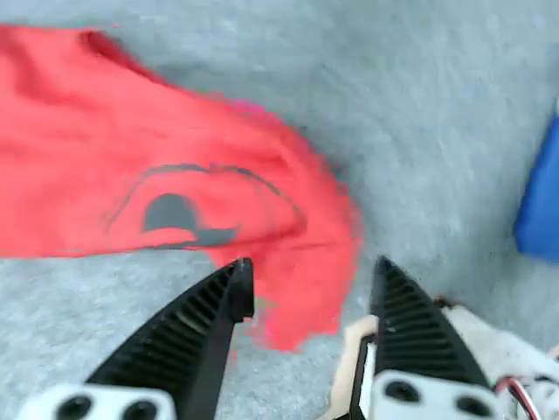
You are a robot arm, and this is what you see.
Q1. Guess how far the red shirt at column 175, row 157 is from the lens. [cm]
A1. 26 centimetres, roughly.

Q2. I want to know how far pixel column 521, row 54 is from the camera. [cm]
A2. Depth: 28 centimetres.

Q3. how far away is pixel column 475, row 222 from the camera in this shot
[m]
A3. I'd say 0.29 metres.

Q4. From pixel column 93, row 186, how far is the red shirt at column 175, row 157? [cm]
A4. The distance is about 6 centimetres.

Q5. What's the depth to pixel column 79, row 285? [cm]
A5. I'd say 27 centimetres.

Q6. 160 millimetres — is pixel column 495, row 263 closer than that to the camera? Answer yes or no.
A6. no

